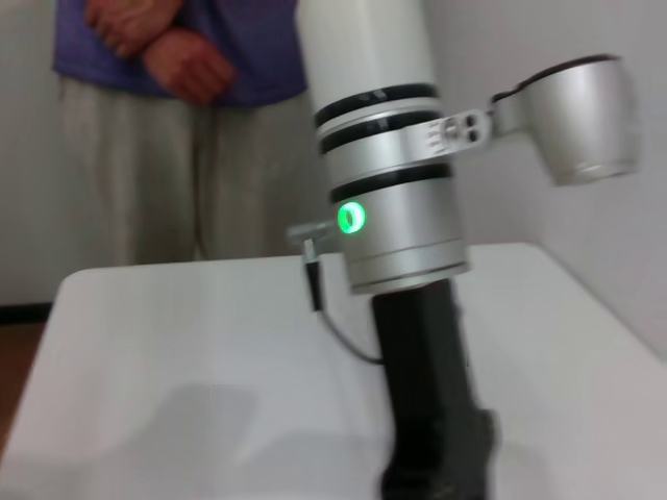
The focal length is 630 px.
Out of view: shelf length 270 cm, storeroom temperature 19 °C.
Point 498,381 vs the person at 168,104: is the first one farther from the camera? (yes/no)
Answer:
No
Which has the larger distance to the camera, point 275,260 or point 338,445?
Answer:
Point 275,260
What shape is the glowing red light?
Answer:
Green
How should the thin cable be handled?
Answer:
Hold it by its connector and avoid pulling or sharply bending the cable.
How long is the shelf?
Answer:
270 cm
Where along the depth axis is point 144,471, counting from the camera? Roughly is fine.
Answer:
~452 mm
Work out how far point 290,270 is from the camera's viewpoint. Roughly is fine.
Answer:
~719 mm
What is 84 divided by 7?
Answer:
84 divided by 7 is 12.
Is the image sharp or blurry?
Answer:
Blurry
